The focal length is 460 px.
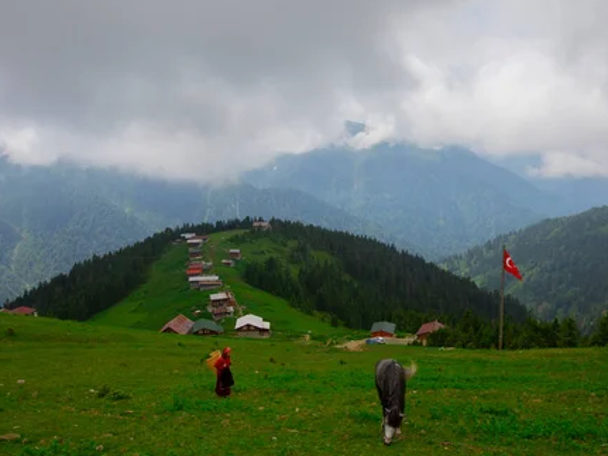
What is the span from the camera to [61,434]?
51.6 ft

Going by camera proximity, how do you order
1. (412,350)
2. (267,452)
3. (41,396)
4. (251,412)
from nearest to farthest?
(267,452) → (251,412) → (41,396) → (412,350)

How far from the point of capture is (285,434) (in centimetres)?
1542

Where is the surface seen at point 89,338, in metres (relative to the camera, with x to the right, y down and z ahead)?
(-24.03, 12.35, 51.36)

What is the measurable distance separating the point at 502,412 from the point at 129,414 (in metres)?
14.7

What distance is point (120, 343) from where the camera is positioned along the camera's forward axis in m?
50.3

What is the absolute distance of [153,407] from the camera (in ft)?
64.1

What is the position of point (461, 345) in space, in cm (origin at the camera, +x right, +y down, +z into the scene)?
(2762, 2050, 8029)

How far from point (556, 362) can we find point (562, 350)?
8.54m

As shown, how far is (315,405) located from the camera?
19609 millimetres

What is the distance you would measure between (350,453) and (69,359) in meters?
30.1

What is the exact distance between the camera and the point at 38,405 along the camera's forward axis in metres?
20.1

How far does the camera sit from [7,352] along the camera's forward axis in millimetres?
37644

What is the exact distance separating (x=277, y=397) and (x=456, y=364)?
17723 mm

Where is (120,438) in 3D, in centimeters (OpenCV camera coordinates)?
(-607, 696, 1525)

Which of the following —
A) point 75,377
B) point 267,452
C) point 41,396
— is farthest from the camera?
point 75,377

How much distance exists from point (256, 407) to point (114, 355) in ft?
82.5

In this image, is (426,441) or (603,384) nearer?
(426,441)

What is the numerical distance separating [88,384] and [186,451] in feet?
47.6

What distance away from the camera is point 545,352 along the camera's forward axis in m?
39.8

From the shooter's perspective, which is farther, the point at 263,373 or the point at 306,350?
the point at 306,350

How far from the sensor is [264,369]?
3570 centimetres

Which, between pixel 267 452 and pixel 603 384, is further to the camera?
pixel 603 384
